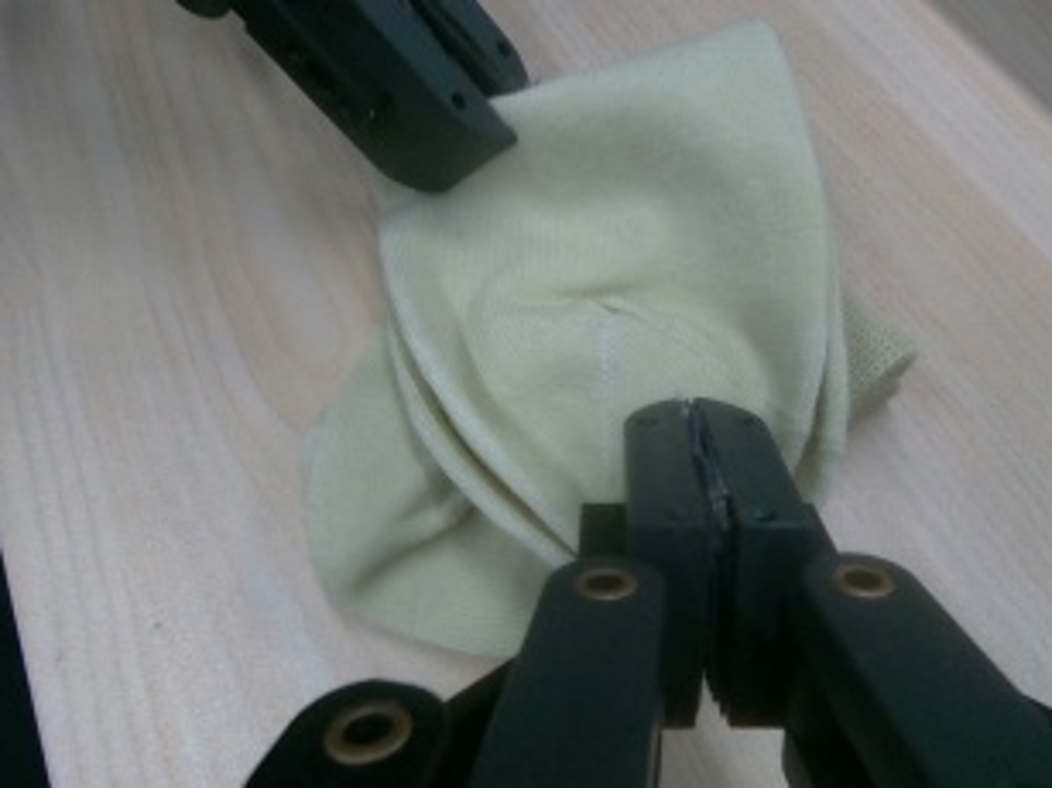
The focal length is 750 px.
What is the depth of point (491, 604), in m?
0.10
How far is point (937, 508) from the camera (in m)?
0.12
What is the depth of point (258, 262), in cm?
15.1
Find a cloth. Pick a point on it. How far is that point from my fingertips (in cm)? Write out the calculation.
Where the fingertips would meet: at (677, 454), depth ~ 11.2 cm
Cloth: at (611, 282), depth ~ 11.1 cm
Forward = object depth - fingertip depth = 11.1 - 11.2 = -0.1 cm
Right of the fingertips ~ -1.0 cm
Down from the fingertips ~ -2.6 cm
Straight-line distance = sqrt(forward**2 + right**2 + down**2) = sqrt((-0.1)**2 + (-1.0)**2 + (-2.6)**2) = 2.8 cm
